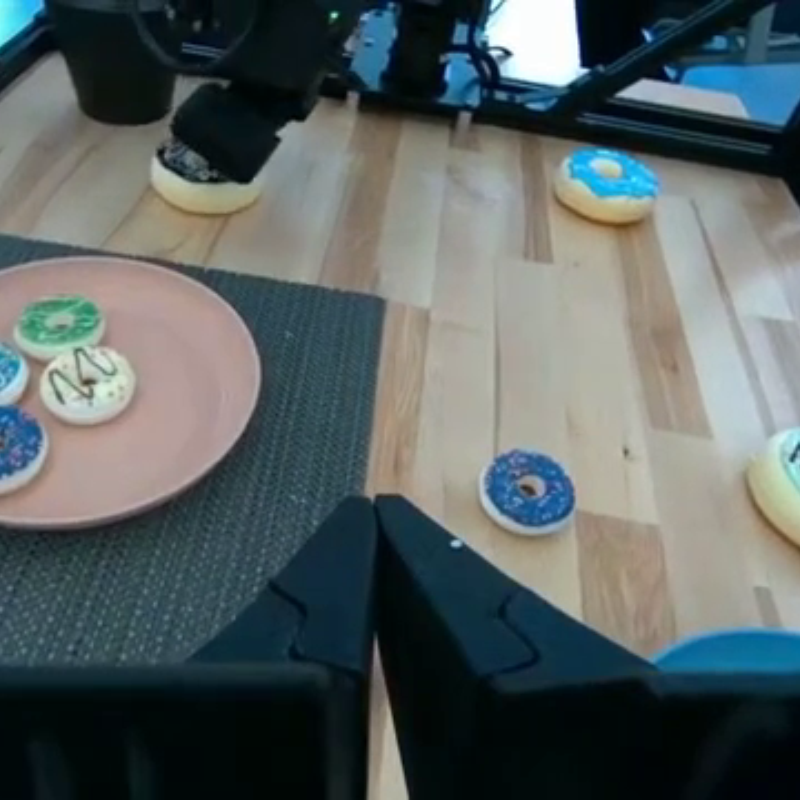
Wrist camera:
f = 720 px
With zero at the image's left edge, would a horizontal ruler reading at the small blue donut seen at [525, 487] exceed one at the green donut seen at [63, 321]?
yes
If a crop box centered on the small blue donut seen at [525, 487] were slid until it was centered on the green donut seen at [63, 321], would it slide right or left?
left
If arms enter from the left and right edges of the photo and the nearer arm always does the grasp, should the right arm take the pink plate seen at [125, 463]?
no
